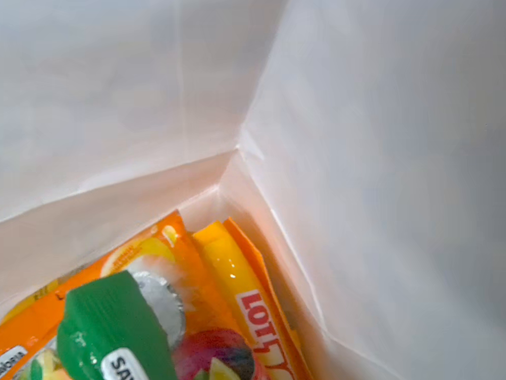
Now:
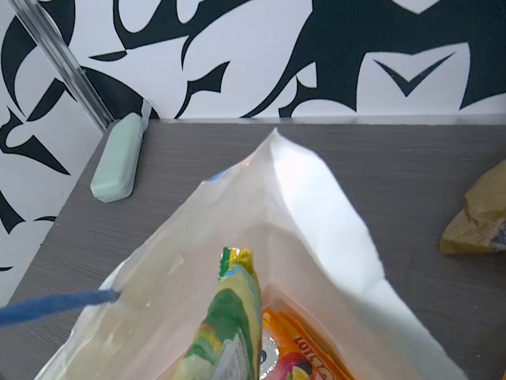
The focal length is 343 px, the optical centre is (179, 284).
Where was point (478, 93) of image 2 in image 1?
out of view
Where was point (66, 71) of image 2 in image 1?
out of view
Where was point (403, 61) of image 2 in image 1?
out of view
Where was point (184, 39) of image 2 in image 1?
out of view
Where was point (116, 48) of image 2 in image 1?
out of view
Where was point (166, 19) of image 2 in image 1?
out of view
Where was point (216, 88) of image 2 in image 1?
out of view
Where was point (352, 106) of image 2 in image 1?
out of view
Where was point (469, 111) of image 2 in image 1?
out of view
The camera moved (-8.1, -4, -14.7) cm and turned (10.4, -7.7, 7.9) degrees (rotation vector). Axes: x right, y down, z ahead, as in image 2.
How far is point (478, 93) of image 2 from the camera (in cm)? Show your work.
Same point in image 1: out of view, so can't triangulate
Estimated depth ~ 41.8 cm
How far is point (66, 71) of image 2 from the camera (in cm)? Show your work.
Same point in image 1: out of view, so can't triangulate
Estimated depth ~ 69.9 cm
